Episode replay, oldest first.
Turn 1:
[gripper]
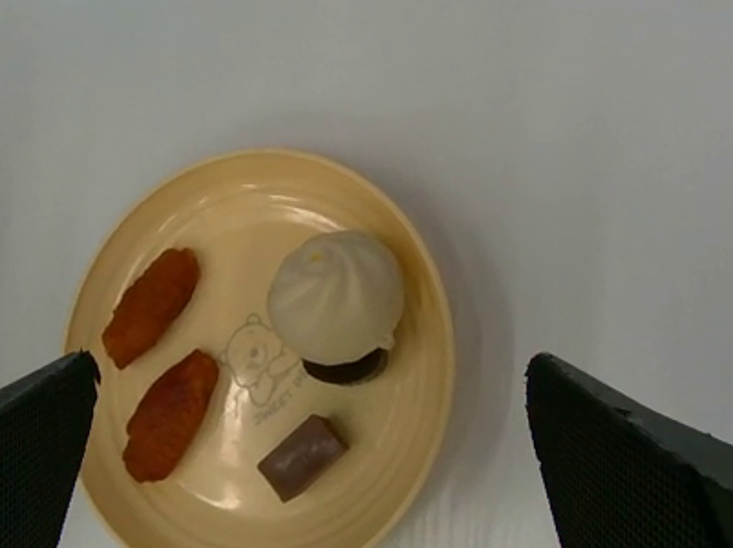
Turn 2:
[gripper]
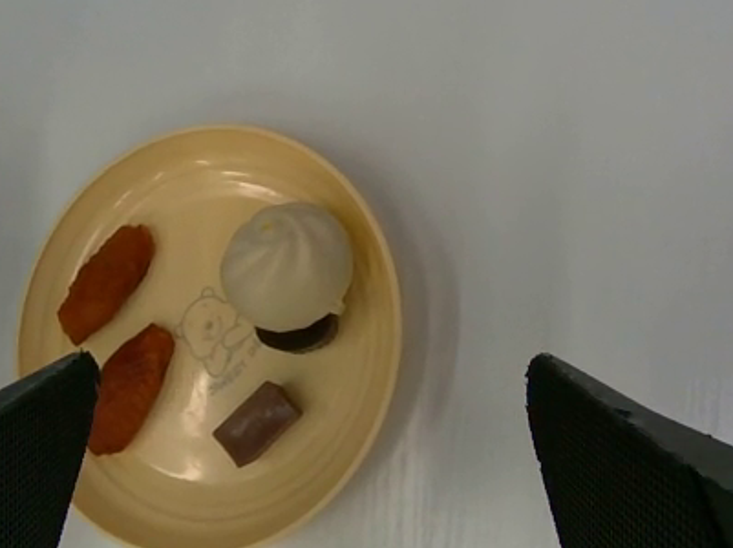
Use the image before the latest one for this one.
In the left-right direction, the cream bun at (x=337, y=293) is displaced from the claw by 1 centimetre to the right.
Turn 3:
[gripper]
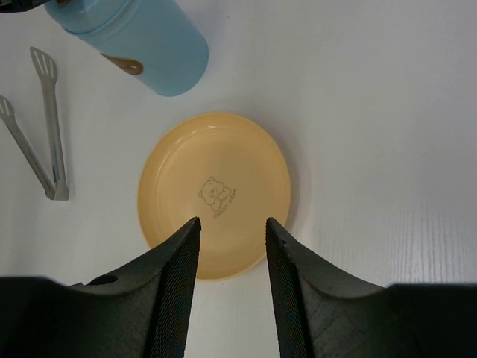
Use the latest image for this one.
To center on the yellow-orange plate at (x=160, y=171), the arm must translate left.
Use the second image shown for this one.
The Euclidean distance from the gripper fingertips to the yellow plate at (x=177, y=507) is 21 centimetres.
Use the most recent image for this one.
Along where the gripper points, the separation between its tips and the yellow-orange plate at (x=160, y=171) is 18 centimetres.
